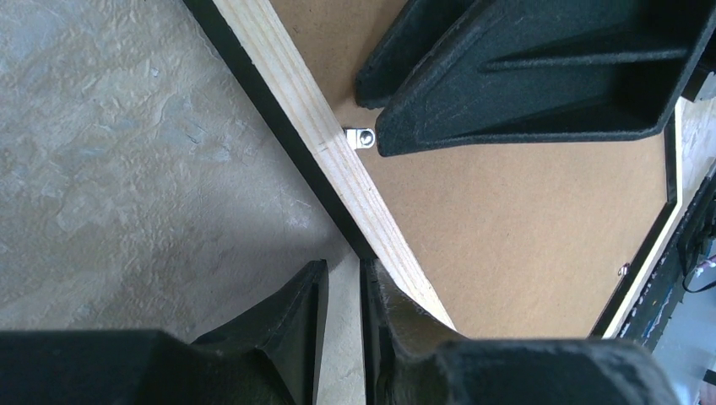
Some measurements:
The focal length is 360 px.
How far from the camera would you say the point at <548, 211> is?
9.4 in

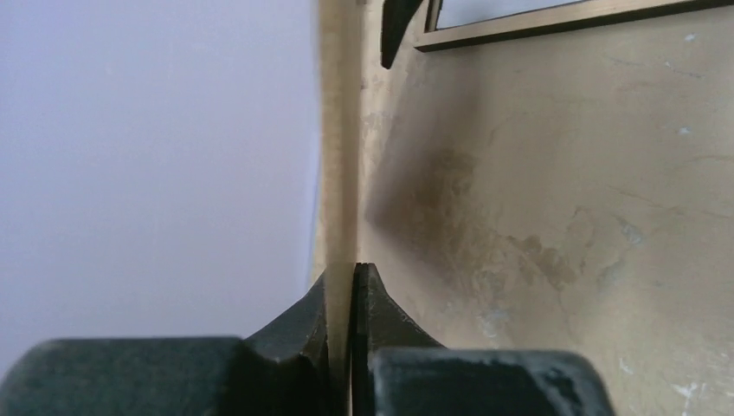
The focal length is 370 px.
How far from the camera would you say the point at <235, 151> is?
22.1 in

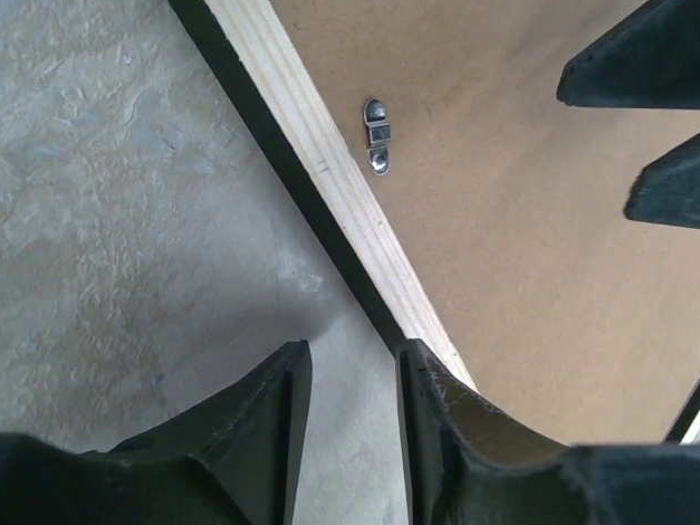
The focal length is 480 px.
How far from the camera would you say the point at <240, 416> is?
3.4 in

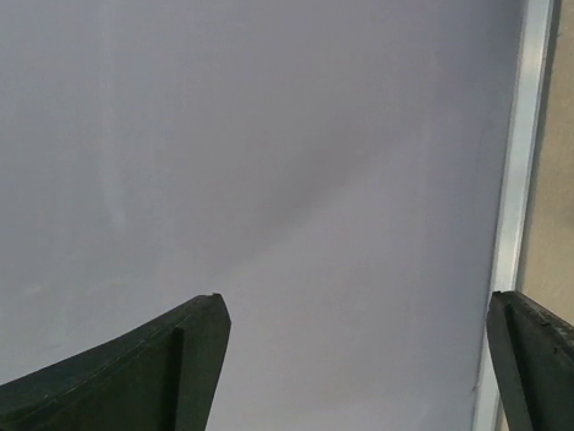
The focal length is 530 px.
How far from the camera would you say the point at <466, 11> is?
6.9 in

